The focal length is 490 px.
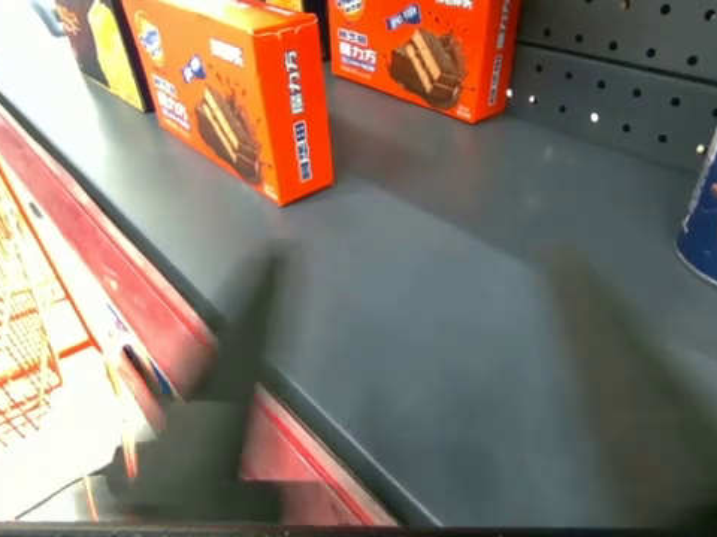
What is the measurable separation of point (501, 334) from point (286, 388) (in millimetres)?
101

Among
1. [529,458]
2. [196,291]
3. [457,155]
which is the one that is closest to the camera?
[529,458]

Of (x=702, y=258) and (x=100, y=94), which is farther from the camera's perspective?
(x=100, y=94)

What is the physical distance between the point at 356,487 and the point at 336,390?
0.040 metres

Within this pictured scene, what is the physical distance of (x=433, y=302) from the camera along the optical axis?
24.4 centimetres

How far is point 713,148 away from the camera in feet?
0.758

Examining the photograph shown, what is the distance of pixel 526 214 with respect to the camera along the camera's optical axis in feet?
0.969

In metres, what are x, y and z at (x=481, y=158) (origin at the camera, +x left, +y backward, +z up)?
(-0.090, -0.350, 0.080)

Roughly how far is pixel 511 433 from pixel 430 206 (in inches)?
6.13

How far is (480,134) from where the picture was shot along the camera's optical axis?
0.382 meters

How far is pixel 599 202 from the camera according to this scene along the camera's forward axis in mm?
303

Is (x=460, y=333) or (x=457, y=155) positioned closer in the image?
(x=460, y=333)

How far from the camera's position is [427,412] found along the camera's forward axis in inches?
7.84

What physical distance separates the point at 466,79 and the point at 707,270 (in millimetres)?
230

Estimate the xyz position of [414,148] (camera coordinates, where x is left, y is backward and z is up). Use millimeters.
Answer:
(-43, -366, 90)

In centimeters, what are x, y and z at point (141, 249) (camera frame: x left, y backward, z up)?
(12.8, -29.7, 1.1)

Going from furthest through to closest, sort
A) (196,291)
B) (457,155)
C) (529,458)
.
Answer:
1. (457,155)
2. (196,291)
3. (529,458)

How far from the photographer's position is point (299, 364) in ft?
0.719

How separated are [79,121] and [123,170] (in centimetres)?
11.2

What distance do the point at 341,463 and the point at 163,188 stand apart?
225 mm

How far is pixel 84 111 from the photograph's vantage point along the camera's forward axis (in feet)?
1.434

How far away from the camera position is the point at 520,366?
213 mm

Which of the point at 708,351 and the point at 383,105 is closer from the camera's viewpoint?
the point at 708,351
